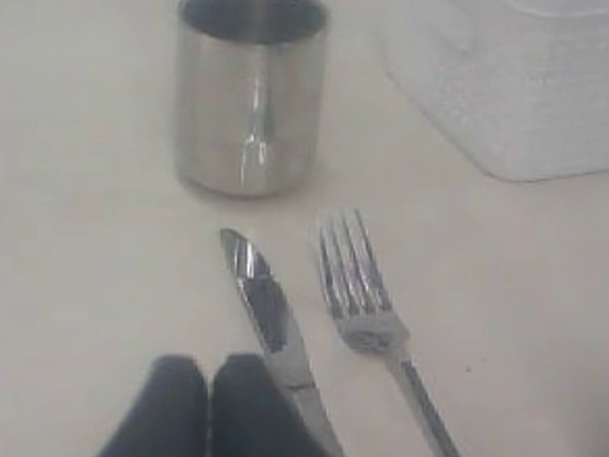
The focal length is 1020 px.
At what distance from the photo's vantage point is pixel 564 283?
17.47 inches

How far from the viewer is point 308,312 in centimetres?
41.4

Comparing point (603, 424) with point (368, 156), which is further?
point (368, 156)

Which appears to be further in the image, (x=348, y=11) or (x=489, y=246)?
(x=348, y=11)

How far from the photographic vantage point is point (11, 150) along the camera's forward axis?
495 millimetres

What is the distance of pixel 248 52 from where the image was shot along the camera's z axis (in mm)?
426

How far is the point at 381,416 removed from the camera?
0.37 metres

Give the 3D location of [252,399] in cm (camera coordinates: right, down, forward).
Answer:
(-0.5, 1.7, 10.2)

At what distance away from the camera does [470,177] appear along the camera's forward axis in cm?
50.6

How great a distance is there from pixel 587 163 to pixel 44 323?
0.27 m

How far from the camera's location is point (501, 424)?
376 millimetres

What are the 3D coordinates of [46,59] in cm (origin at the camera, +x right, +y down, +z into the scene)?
(-14.9, -9.8, 57.9)

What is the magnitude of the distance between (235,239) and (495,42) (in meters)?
0.15

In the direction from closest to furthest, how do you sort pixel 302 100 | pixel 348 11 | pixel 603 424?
pixel 603 424 < pixel 302 100 < pixel 348 11

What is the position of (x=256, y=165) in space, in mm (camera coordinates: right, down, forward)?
(-22, -29, 460)

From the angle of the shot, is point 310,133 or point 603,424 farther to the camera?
point 310,133

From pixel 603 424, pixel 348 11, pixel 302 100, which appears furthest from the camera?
pixel 348 11

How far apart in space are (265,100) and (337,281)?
0.08 meters

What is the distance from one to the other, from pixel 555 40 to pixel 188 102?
0.529ft

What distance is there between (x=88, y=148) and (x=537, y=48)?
0.22 m

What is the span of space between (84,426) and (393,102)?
0.923ft

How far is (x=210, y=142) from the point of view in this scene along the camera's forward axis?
1.499ft

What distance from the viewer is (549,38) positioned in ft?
1.46
